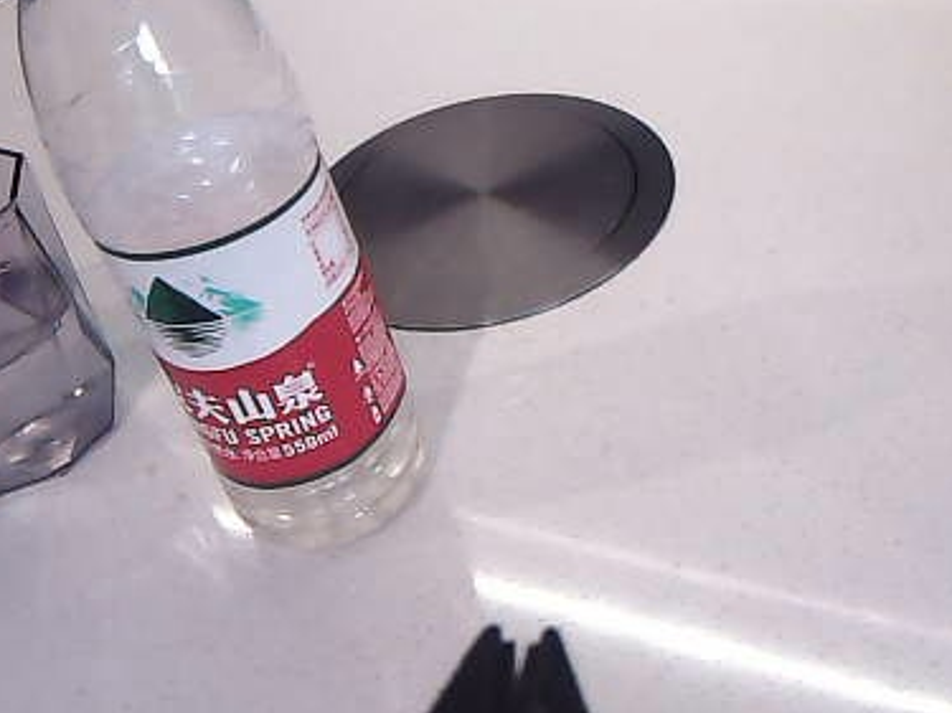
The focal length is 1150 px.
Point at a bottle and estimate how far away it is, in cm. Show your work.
Pixel: (176, 130)
Edge pixels: (81, 217), (308, 122)
Apparent size = √((308 - 81)² + (217 - 122)²) = 246 px
Real size ≈ 5.9 cm
Depth = focal length · real size / apparent size = 1150 · 5.9 / 246 = 27.6 cm
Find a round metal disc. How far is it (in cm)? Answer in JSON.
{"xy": [498, 206], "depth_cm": 49.9}
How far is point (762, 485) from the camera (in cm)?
36.8
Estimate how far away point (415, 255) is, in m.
0.481
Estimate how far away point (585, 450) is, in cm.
38.8
